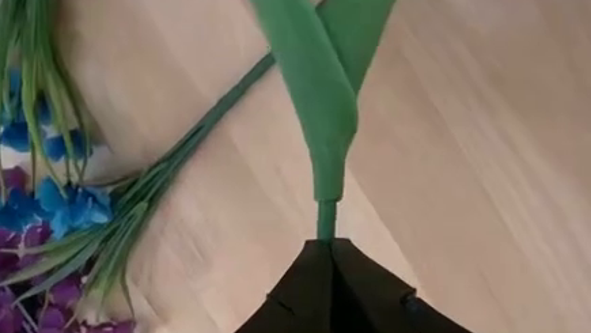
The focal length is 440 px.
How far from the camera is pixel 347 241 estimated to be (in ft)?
0.333

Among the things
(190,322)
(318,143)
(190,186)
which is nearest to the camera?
(318,143)

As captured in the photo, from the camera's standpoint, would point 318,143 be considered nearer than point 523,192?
Yes

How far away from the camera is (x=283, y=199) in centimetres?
22.1

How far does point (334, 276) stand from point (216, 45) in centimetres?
15.2

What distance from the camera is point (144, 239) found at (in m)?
0.278

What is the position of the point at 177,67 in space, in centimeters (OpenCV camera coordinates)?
(-5.9, -4.9, 22.1)

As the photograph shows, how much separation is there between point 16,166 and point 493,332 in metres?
0.315

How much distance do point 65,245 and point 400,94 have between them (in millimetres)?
231

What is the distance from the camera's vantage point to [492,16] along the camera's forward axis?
0.154m

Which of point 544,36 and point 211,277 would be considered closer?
point 544,36

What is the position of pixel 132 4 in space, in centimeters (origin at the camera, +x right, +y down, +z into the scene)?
(-8.1, -8.0, 22.1)

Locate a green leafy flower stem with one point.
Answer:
[324,215]

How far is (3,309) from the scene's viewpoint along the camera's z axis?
30.6 cm

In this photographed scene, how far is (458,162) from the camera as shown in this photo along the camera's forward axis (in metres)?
0.176

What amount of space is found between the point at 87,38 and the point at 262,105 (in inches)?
4.40

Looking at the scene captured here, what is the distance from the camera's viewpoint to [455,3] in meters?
0.158

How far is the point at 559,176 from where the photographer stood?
161mm
